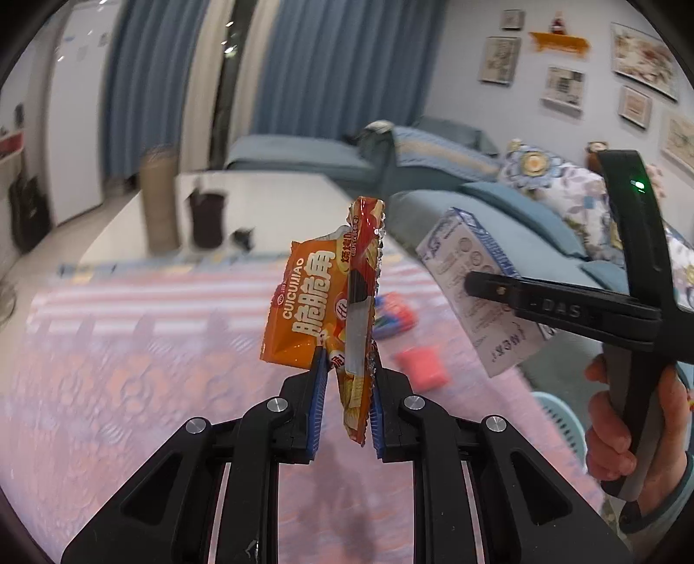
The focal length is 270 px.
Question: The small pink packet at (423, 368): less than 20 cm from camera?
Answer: No.

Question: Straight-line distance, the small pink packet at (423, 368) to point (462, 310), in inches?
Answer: 4.3 in.

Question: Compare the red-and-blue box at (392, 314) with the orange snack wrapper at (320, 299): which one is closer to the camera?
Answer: The orange snack wrapper.

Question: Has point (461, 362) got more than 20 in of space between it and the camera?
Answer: No.

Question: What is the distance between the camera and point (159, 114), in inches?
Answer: 51.8 in.

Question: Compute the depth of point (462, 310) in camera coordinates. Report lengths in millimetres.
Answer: 193 mm.

